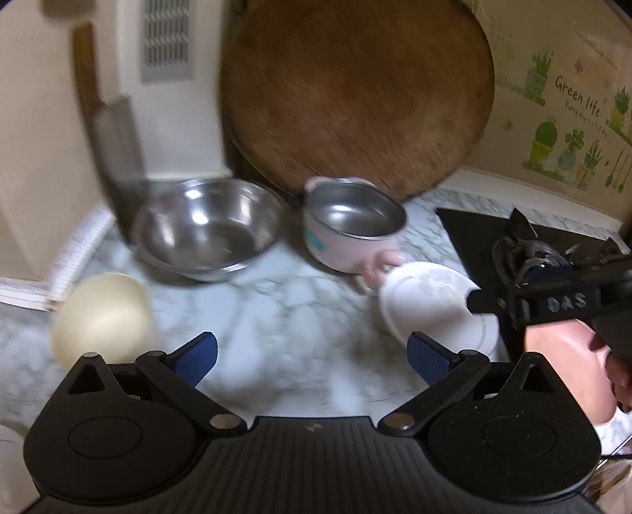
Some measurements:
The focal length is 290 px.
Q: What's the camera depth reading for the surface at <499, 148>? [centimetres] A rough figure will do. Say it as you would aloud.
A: Fifty centimetres.
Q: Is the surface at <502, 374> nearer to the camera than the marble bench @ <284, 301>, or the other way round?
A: The surface at <502, 374>.
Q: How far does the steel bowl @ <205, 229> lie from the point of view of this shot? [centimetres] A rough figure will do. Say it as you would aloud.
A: Thirty-nine centimetres.
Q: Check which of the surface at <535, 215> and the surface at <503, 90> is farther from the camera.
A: The surface at <535, 215>.
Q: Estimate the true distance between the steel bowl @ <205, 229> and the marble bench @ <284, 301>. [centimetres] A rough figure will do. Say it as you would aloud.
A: Sixteen centimetres.
